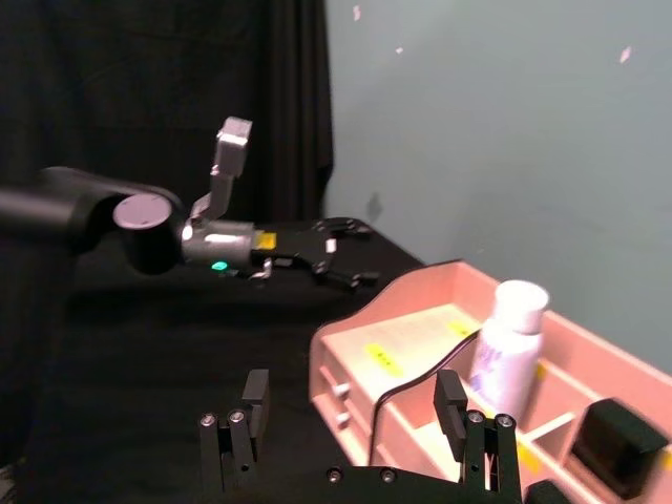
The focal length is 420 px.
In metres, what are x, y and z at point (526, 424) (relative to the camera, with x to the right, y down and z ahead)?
(0.164, 0.147, 0.349)

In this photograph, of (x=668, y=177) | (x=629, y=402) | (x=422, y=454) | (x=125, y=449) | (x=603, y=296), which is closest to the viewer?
(x=422, y=454)

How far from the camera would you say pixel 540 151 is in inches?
21.17

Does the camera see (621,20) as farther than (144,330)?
No

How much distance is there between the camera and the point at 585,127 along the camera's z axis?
47.8cm

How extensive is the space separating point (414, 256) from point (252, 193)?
501 mm

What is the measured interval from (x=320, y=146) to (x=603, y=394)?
0.892 meters

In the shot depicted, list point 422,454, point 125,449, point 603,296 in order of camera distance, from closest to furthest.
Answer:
1. point 422,454
2. point 125,449
3. point 603,296

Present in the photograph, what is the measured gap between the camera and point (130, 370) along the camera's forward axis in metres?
0.477

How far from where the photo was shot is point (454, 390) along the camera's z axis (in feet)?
0.513

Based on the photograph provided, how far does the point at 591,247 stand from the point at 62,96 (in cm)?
96.8

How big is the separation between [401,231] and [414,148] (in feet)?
0.572

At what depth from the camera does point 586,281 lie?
502 mm

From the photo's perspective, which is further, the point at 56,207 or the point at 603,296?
the point at 603,296

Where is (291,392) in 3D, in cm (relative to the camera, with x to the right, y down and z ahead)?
(-4.7, 15.6, 45.9)

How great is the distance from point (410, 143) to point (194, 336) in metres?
0.525

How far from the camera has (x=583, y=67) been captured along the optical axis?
0.469 metres

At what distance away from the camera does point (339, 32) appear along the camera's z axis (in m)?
0.982

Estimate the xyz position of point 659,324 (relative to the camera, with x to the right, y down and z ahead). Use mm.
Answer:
(345, 77, 433)

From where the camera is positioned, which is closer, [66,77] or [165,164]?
[66,77]

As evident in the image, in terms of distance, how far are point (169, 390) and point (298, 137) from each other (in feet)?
2.537

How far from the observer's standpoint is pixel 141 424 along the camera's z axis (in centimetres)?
40.6

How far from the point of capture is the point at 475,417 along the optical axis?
0.144 m
